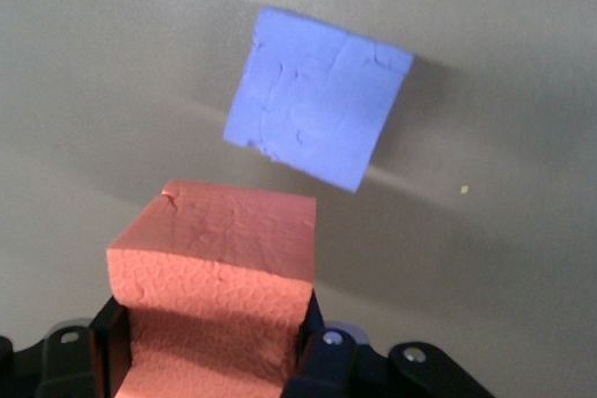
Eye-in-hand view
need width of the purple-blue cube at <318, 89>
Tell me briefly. About 59 mm, judging by the image.
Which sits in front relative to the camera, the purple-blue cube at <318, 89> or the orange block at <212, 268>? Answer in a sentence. That's the orange block.
